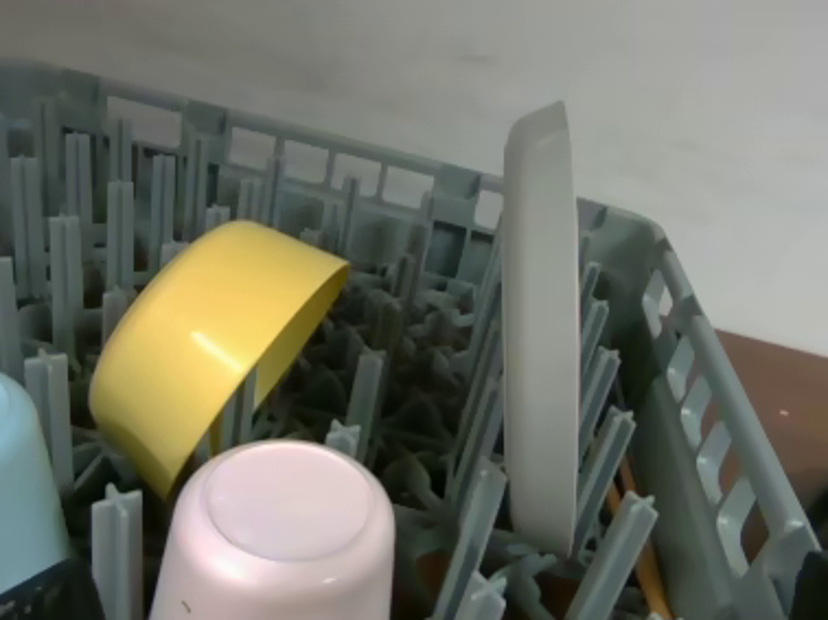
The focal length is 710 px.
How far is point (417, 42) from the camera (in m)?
0.549
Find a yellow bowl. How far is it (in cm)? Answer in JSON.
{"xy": [224, 316], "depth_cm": 23.4}
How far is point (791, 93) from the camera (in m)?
0.542
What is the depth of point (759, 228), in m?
0.594
